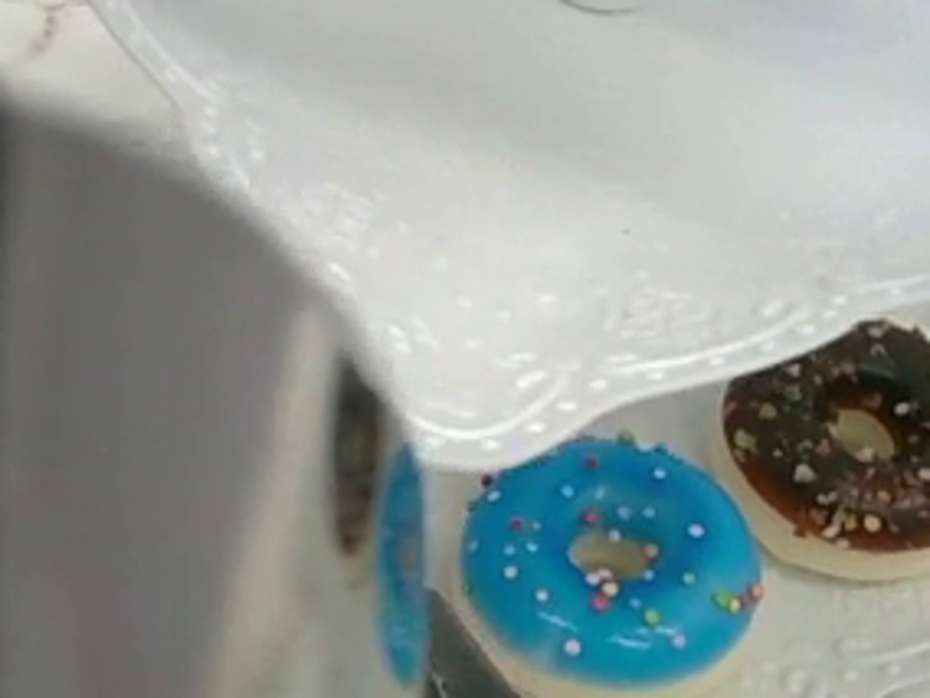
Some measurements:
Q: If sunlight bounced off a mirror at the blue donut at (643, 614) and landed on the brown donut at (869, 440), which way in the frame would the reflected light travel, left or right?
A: right
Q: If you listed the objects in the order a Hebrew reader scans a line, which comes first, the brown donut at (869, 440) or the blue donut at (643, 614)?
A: the brown donut
